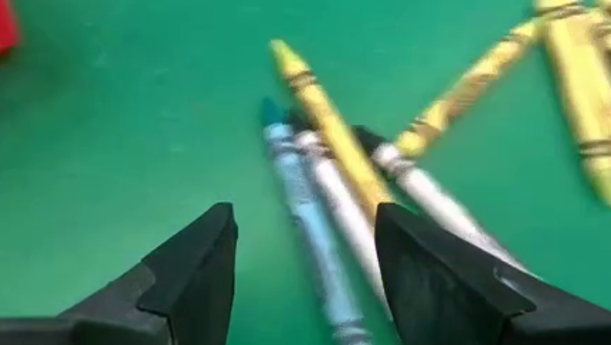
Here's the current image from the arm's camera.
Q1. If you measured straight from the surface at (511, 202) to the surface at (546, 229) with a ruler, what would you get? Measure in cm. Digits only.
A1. 1.5

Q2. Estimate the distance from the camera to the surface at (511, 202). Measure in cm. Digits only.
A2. 17.5

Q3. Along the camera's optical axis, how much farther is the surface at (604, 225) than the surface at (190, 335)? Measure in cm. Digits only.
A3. 11.3

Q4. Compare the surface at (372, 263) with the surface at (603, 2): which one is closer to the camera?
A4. surface at (372, 263)

